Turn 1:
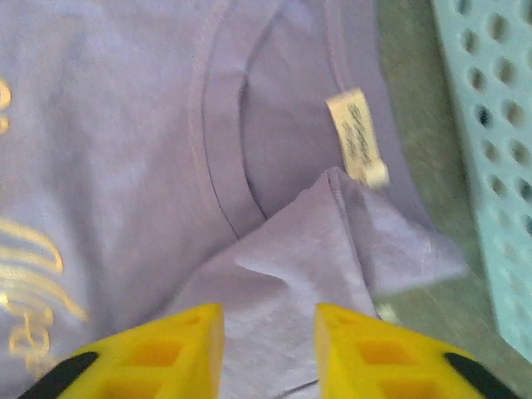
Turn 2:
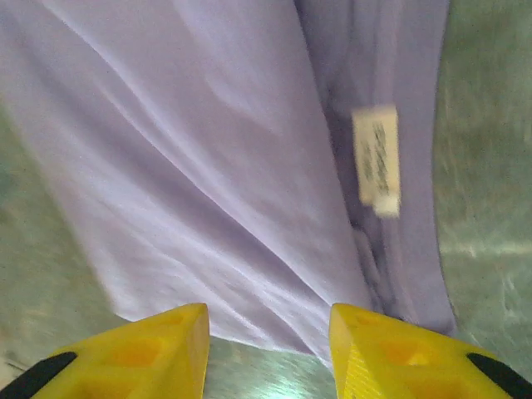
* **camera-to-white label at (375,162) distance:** 13.5 centimetres
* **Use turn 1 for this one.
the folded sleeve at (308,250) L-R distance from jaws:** 1.6 centimetres to the right
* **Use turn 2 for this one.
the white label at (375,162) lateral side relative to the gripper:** right
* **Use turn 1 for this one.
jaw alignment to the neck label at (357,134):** 4.0 centimetres to the right, 3.3 centimetres up
